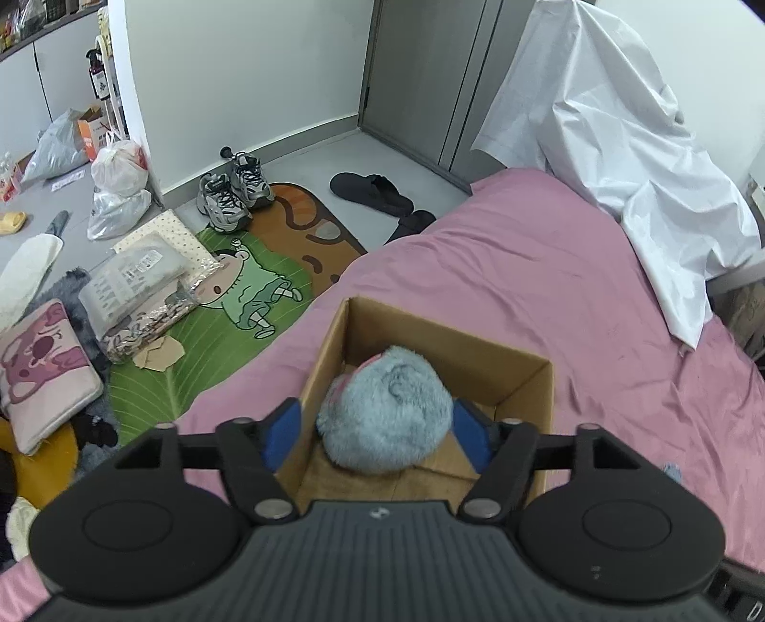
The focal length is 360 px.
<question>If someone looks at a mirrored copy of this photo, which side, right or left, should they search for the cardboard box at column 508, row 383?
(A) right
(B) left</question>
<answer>B</answer>
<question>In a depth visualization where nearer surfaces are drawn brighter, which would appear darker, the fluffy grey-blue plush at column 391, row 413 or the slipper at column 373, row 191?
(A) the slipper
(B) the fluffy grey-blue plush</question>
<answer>A</answer>
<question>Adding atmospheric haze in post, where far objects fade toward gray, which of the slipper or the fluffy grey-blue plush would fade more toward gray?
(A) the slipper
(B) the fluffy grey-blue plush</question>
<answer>A</answer>
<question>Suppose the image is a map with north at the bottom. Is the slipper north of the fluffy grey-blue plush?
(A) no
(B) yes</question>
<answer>A</answer>
